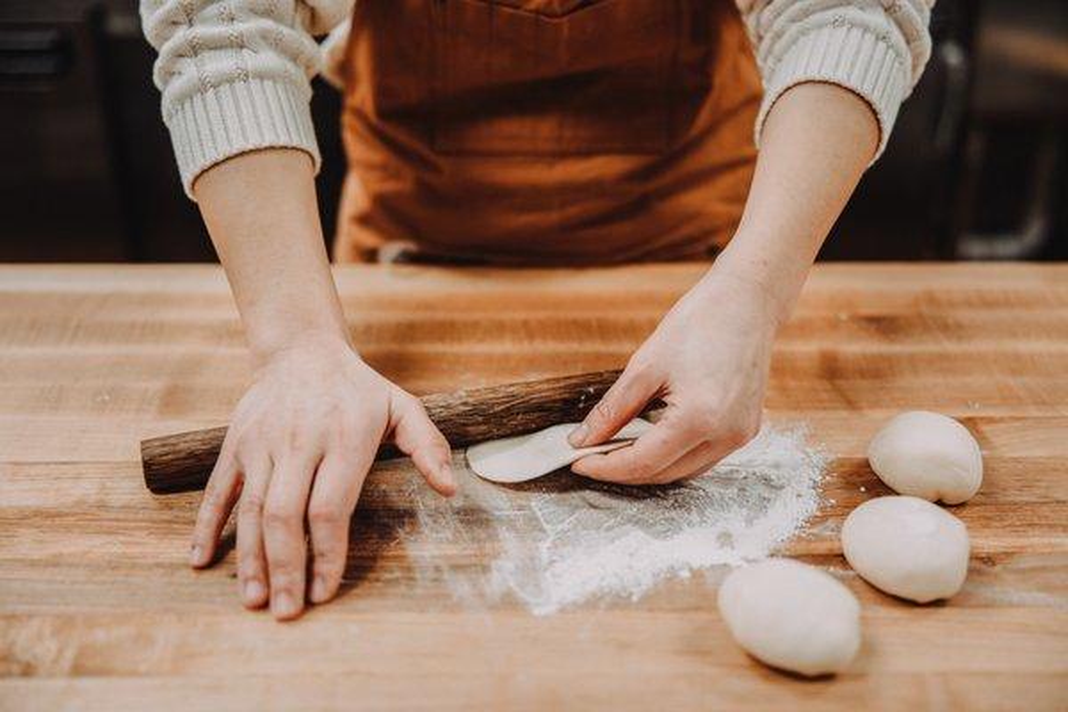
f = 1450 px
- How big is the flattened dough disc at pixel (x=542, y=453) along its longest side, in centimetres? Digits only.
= 11.3
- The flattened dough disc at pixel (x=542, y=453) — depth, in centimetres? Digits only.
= 87.5
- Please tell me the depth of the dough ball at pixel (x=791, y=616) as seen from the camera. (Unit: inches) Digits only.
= 29.1
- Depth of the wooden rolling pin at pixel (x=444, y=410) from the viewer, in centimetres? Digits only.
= 88.6
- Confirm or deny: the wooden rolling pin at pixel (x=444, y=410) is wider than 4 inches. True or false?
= false
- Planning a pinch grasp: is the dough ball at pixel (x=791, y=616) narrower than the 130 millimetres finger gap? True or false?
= true
